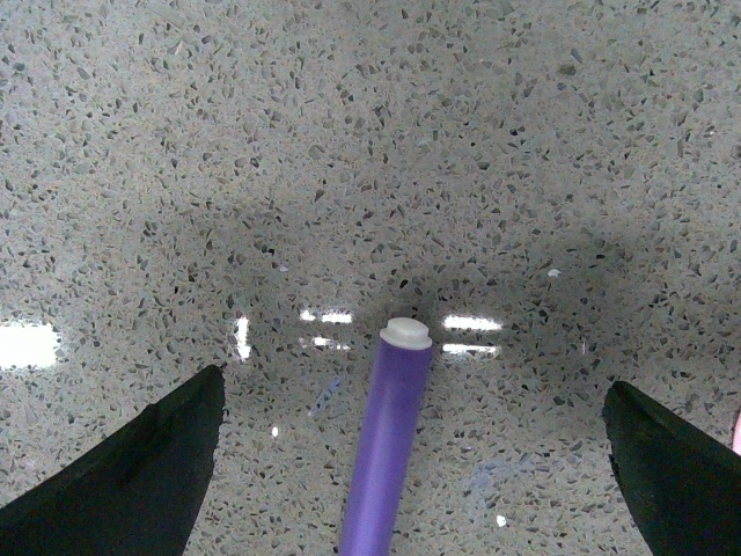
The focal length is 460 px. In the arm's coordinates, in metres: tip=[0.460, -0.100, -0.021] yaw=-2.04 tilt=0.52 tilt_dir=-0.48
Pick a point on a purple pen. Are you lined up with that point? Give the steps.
Purple pen: at (388, 440)
Going straight down, the gripper lands at: (401, 365)
Gap right in the image ≈ -0.003 m
Gap up in the image ≈ -0.021 m
Image right, in the arm's axes = (cos(yaw), sin(yaw)) = (cos(-2.04), sin(-2.04)) = (-0.452, -0.892)
Image up, in the arm's axes = (-sin(yaw), cos(yaw)) = (0.892, -0.452)
Move = gap right * image right + gap up * image up = -0.003 * (-0.452, -0.892) + (-0.021) * (0.892, -0.452) = (-0.017, 0.012) m
Goal = tip + move = (0.460, -0.100) + (-0.017, 0.012) = (0.443, -0.088) m
Distance to move = sqrt((-0.017)^2 + 0.012^2) = 0.021 m
Lined up (within 0.02 m)? 0.021 >= 0.02, so no
